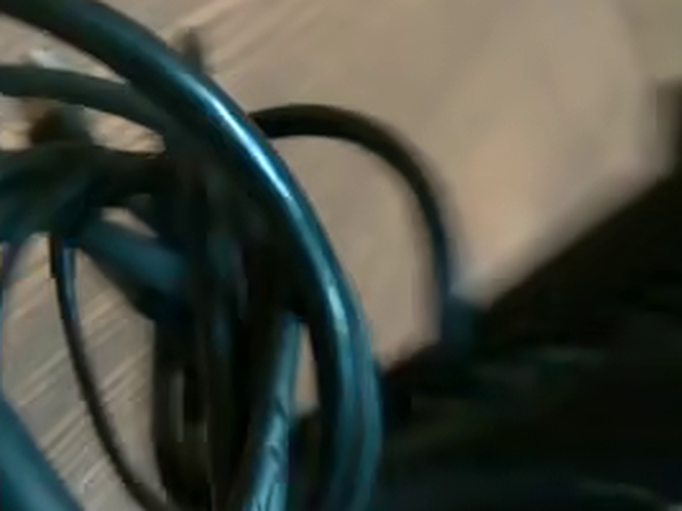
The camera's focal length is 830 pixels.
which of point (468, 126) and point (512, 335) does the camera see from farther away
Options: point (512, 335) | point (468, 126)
point (468, 126)
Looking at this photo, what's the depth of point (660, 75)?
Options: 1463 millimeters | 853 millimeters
853 millimeters
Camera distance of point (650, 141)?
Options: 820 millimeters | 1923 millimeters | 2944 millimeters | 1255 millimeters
820 millimeters
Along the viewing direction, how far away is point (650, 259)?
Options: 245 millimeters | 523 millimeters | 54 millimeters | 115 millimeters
115 millimeters
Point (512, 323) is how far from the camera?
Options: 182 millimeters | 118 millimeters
118 millimeters
